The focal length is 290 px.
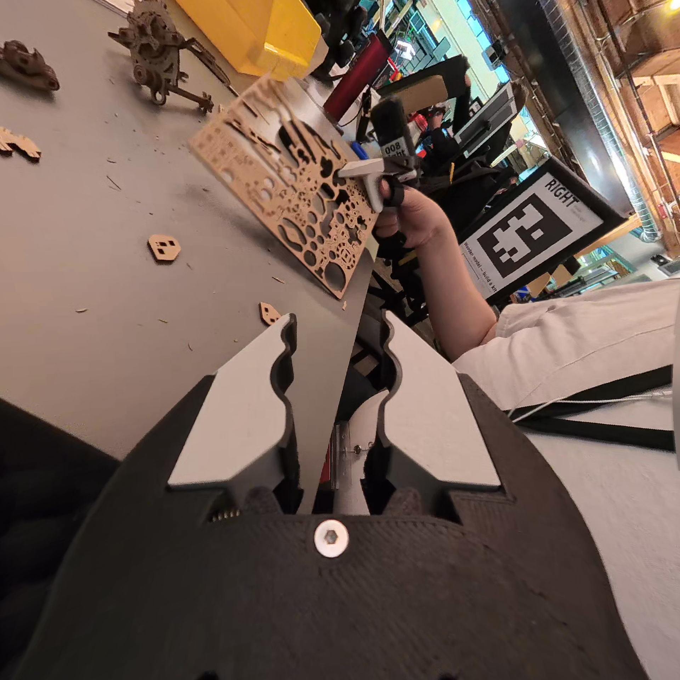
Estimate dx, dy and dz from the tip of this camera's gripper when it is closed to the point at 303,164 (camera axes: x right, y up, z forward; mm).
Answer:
(-37, 165, 138)

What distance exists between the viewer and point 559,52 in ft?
14.144

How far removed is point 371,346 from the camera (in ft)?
1.790

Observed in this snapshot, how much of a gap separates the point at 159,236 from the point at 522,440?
0.715 feet

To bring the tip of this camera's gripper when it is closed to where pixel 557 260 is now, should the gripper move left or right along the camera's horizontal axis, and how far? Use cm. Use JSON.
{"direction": "right", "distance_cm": 45.9}

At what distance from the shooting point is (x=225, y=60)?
1.323 feet

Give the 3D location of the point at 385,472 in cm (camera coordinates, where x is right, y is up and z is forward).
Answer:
(1.2, -3.5, 7.5)

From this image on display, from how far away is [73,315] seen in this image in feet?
0.437

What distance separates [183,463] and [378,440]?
4.7 cm

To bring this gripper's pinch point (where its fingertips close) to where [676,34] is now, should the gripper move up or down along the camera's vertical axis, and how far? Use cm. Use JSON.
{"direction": "up", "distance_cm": 362.7}

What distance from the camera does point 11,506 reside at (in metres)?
0.083

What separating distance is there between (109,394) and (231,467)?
0.330 feet

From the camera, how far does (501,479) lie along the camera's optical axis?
0.207 ft

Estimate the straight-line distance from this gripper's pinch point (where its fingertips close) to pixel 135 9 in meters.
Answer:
0.304

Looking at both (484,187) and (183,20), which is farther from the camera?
(484,187)

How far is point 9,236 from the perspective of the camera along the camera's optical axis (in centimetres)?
13.1

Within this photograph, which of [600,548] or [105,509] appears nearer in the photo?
[105,509]

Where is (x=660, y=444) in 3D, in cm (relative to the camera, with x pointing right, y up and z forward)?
(21.4, -7.0, 19.1)

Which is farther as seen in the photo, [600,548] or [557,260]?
[557,260]

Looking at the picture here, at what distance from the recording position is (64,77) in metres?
0.194

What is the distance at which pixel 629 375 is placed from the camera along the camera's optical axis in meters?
0.233

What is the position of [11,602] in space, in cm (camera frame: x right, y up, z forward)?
(-8.7, -6.9, 7.6)

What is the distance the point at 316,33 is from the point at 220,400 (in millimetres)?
703

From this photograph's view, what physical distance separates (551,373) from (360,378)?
0.905ft

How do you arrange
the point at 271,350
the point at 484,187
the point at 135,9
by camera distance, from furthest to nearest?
the point at 484,187
the point at 135,9
the point at 271,350

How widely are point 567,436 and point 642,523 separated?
0.209ft

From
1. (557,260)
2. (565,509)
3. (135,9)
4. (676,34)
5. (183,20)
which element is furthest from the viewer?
(676,34)
